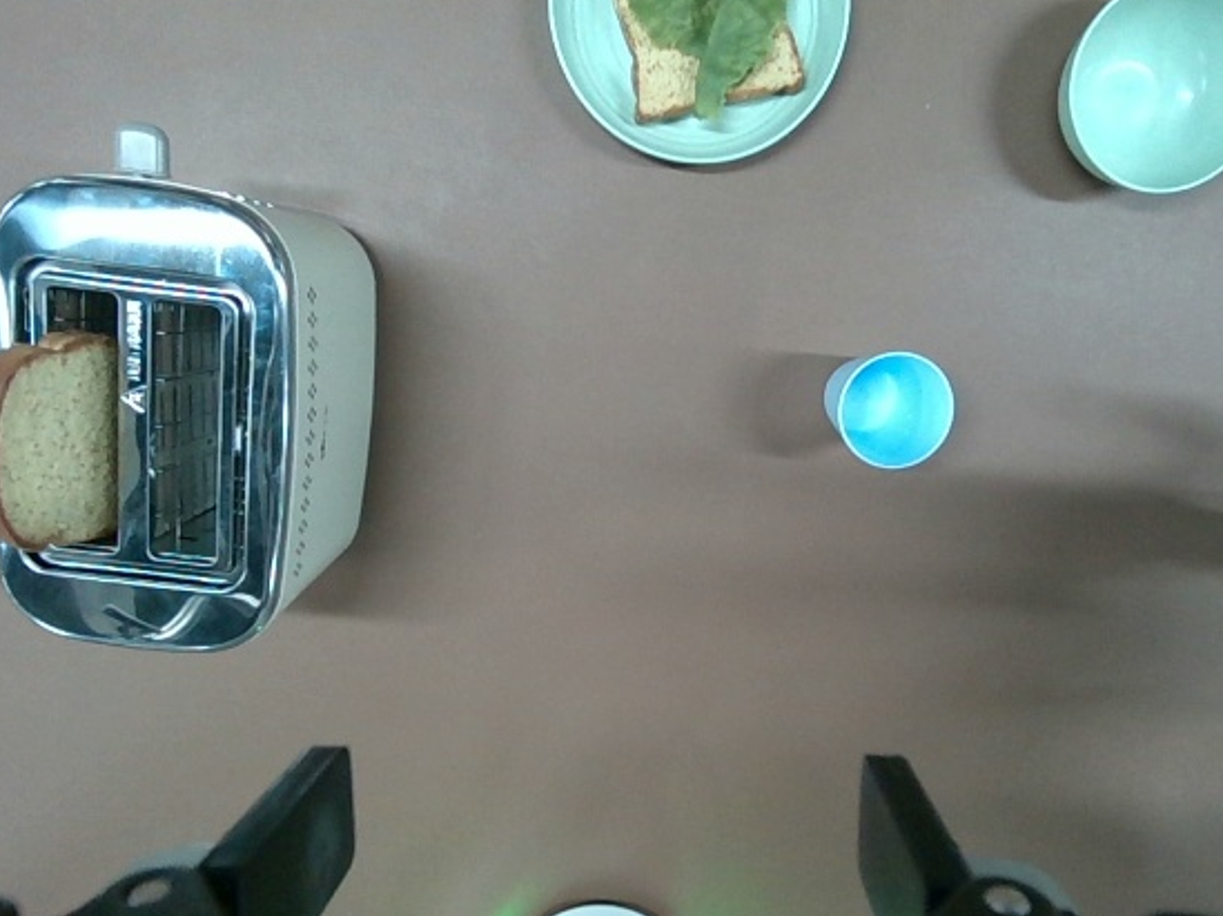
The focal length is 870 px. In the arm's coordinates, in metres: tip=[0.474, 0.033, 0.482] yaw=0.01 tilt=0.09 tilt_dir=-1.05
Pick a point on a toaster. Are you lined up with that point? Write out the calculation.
Toaster: pixel (237, 299)
Spot straight below the gripper: (618, 449)
Gap right in the image: about -0.190 m
Gap up in the image: about 0.108 m
Image right, in the arm's axes = (cos(yaw), sin(yaw)) = (cos(0.01), sin(0.01)) = (1.000, 0.010)
Image up, in the arm's axes = (-sin(yaw), cos(yaw)) = (-0.010, 1.000)
Move = gap right * image right + gap up * image up = -0.190 * (1.000, 0.010) + 0.108 * (-0.010, 1.000) = (-0.191, 0.106) m
Target = tip + move = (0.474, 0.033) + (-0.191, 0.106) = (0.283, 0.139) m
Distance to move = sqrt((-0.191)^2 + 0.106^2) = 0.218 m
Lined up (within 0.02 m)? 0.218 >= 0.02, so no
